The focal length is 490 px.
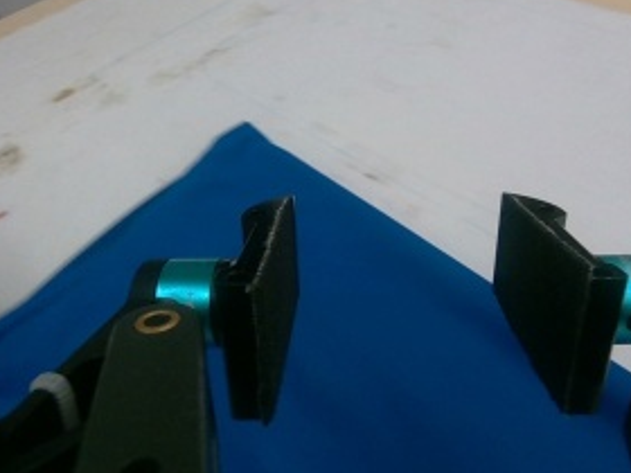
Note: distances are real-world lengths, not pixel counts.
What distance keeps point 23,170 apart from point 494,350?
0.935ft

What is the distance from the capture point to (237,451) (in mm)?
170

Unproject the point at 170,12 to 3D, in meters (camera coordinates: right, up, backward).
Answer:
(-0.119, 0.186, -0.414)

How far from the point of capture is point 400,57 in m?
0.313

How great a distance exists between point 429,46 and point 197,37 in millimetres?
177

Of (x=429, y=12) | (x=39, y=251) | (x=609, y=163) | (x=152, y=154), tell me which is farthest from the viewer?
(x=429, y=12)

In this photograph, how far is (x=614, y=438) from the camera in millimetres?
145

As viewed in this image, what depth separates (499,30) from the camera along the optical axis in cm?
31.3

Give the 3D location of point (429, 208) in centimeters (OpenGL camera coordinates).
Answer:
(5.4, 1.3, -22.8)

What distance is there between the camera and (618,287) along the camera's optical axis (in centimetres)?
7.4

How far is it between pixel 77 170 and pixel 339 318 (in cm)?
19.3

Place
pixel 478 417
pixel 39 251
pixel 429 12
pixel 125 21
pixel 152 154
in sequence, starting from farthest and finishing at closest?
pixel 125 21 > pixel 429 12 > pixel 152 154 > pixel 39 251 > pixel 478 417

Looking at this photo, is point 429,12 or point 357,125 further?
point 429,12

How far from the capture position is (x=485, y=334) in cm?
17.6

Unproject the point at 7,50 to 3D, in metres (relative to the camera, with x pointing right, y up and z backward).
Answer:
(-0.251, 0.153, -0.418)

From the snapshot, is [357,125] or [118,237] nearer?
[118,237]

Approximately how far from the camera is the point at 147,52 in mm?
374

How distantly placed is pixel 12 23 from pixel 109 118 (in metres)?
0.218

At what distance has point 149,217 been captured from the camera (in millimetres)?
251

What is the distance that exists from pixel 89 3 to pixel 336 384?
438 mm

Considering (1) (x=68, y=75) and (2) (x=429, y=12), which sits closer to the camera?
(2) (x=429, y=12)

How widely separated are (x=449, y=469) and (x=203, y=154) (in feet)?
0.674

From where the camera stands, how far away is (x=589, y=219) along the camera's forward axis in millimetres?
206
